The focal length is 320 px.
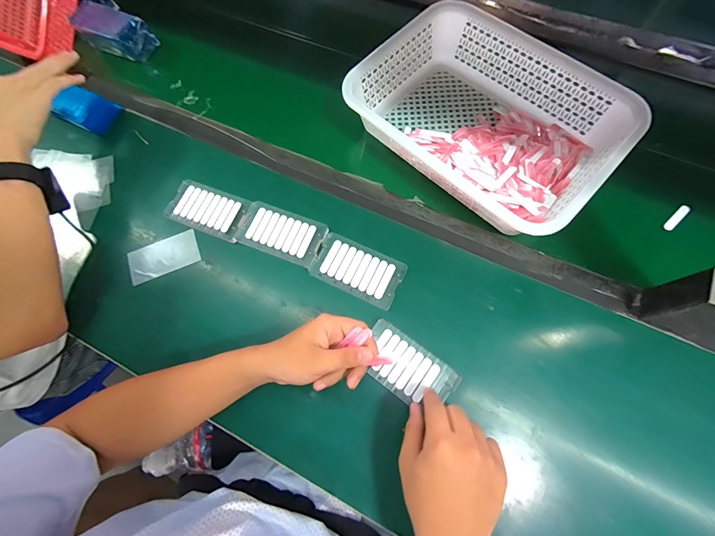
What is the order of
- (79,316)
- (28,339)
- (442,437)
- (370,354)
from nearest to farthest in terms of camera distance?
1. (442,437)
2. (370,354)
3. (28,339)
4. (79,316)

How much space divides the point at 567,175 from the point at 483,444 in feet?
1.261

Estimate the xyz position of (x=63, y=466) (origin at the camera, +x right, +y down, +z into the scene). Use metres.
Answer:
(-0.271, 0.183, 0.292)

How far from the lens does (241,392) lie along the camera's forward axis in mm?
368

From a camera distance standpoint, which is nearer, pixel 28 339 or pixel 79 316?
pixel 28 339

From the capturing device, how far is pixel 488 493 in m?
0.279

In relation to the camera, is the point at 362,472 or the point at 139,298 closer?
the point at 362,472

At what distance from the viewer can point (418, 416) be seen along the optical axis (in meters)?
0.337

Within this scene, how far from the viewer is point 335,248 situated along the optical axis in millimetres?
447

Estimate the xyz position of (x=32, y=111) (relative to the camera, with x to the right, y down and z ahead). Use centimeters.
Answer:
(-44.2, -21.3, 43.2)

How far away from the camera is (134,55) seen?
0.585 metres

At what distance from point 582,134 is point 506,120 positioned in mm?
113

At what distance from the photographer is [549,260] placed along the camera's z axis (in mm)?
435

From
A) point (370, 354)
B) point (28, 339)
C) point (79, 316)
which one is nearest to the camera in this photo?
point (370, 354)

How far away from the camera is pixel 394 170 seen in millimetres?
527

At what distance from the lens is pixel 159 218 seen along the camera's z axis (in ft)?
1.593

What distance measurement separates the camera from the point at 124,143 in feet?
1.789

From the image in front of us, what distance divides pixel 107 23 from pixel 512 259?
865mm

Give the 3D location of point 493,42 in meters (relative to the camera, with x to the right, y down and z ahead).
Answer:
(0.215, -0.354, 0.499)

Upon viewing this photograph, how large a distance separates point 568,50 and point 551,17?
0.069 m

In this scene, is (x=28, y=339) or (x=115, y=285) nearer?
(x=28, y=339)

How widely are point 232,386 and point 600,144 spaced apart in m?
0.605

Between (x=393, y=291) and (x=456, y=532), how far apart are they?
0.253 meters
